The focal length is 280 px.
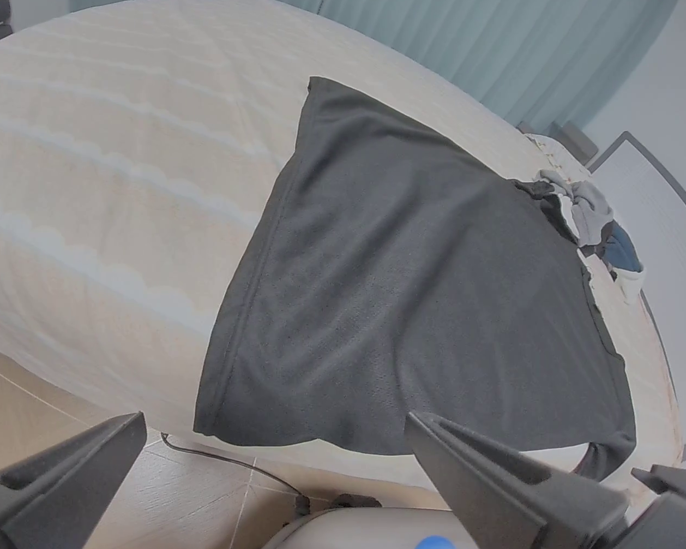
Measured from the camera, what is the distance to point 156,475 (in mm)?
350

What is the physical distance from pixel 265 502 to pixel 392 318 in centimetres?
48.7

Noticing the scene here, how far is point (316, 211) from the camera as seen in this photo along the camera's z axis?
7.76 inches

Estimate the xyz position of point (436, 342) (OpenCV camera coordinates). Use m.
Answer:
(0.063, 0.044, 0.188)

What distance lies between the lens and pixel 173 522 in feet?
1.06

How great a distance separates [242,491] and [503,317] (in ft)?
1.64

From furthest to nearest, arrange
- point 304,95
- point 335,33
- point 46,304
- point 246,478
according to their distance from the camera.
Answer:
1. point 335,33
2. point 246,478
3. point 304,95
4. point 46,304

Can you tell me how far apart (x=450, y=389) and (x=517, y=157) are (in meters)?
0.85

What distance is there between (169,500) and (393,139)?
0.65 meters

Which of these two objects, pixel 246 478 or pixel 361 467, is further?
pixel 246 478

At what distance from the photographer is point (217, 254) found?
0.499ft

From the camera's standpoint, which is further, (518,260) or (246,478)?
(246,478)

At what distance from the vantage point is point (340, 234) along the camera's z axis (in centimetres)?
19.4

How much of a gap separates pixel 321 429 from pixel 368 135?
294 millimetres

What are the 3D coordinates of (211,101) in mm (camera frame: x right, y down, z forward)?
(-121, -175, 234)

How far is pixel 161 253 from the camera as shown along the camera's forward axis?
0.444 feet

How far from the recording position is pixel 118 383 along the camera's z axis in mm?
140

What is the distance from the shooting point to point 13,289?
9.5cm

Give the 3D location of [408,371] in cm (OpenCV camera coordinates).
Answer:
(4.1, 5.7, 16.8)

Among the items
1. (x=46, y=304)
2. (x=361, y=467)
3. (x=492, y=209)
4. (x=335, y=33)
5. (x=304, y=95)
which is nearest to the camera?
(x=46, y=304)

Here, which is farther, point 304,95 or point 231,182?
point 304,95

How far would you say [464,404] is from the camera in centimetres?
18.3

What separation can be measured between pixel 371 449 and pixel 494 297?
17.7 cm
